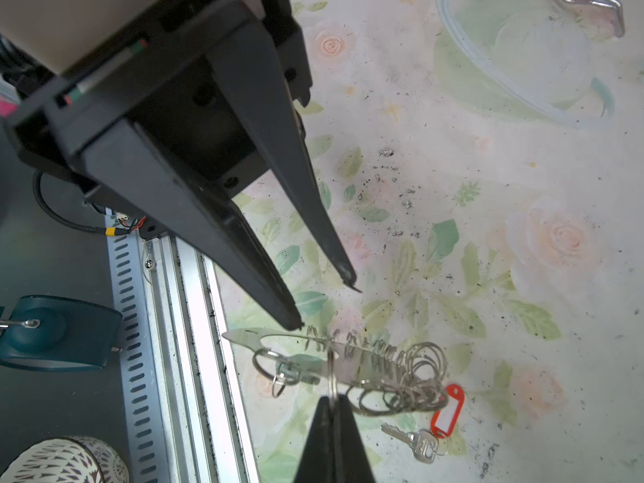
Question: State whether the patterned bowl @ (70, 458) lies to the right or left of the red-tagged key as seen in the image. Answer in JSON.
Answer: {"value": "left"}

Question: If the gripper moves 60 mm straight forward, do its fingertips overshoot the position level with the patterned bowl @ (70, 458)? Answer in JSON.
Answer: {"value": false}

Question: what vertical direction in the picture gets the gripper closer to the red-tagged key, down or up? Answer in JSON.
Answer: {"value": "down"}

